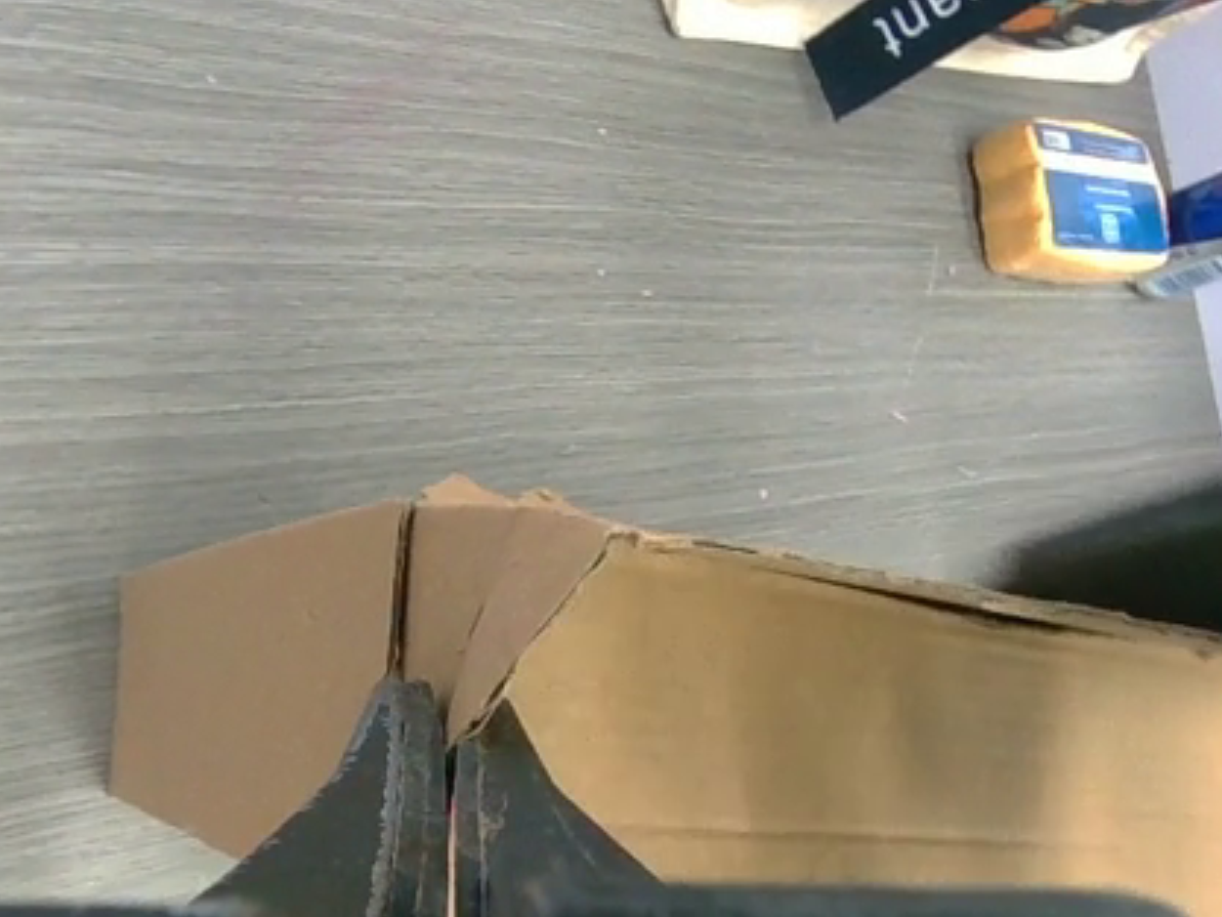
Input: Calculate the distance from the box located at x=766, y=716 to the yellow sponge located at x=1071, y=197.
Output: around 18.3 inches
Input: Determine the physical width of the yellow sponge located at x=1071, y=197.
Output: around 2.9 inches
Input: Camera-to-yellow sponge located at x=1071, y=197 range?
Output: around 21.1 inches
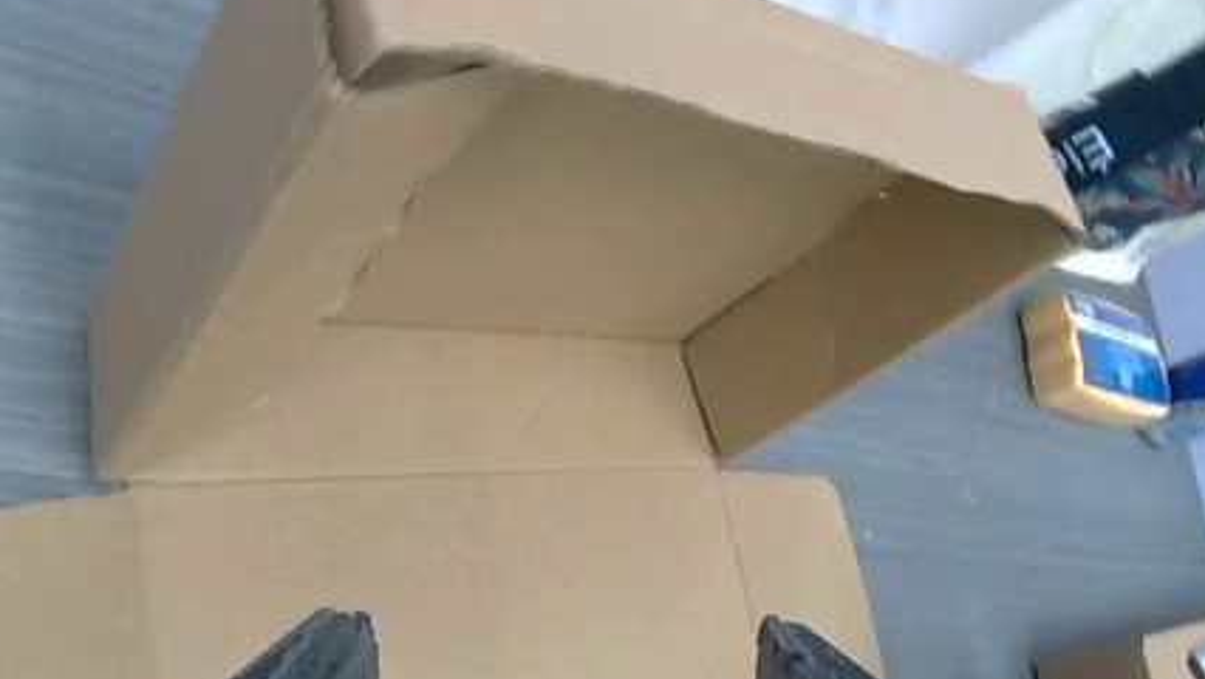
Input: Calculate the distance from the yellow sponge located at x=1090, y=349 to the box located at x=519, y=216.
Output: around 17.3 inches
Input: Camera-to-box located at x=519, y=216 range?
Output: around 14.0 inches
